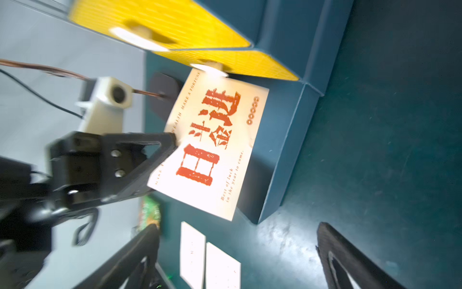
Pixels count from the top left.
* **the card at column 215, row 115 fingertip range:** 11.3 centimeters.
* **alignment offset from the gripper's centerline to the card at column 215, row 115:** Left: 2.1 centimeters, then up: 3.3 centimeters.
